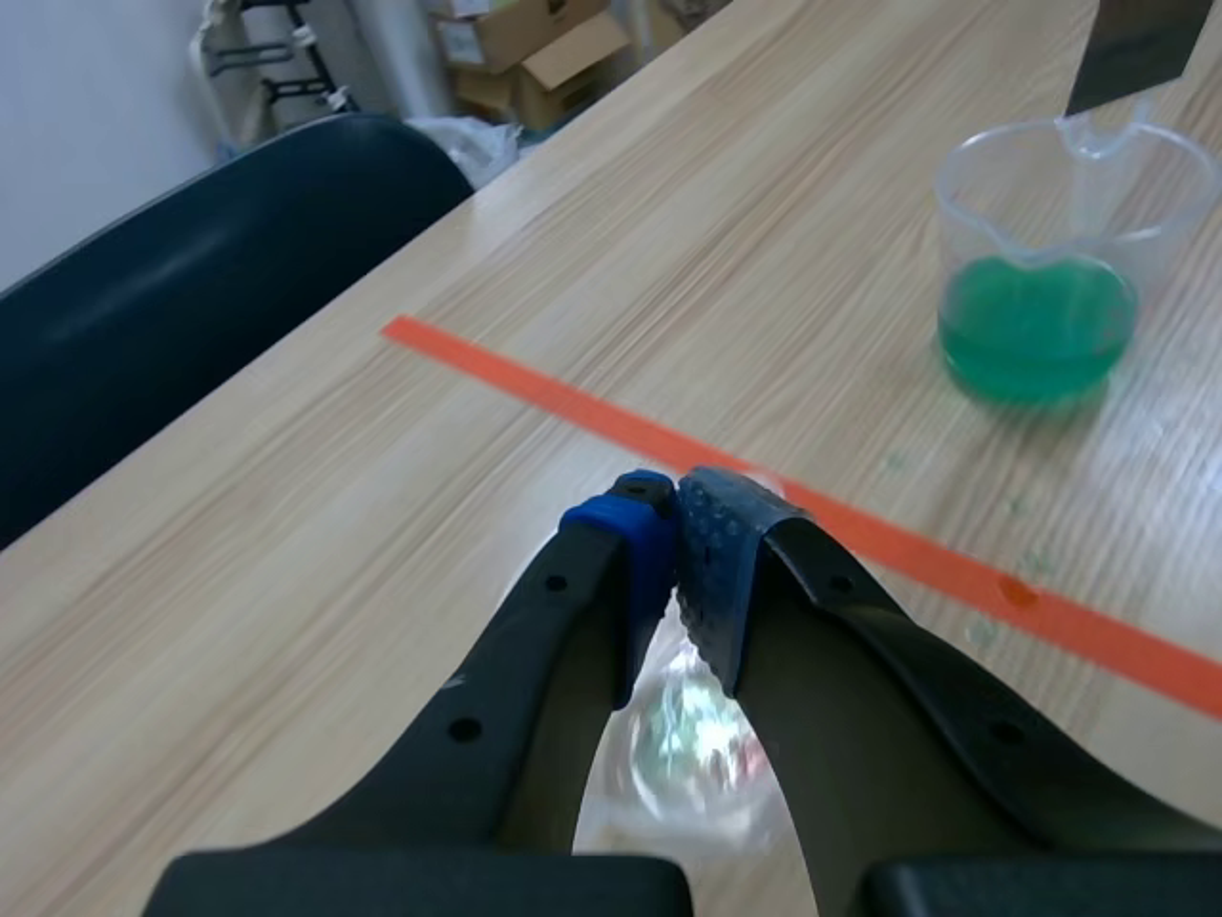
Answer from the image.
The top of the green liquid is 2.7 in above the tabletop.
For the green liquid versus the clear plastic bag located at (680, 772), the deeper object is the green liquid.
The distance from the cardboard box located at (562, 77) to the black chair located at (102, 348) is 80.0 in.
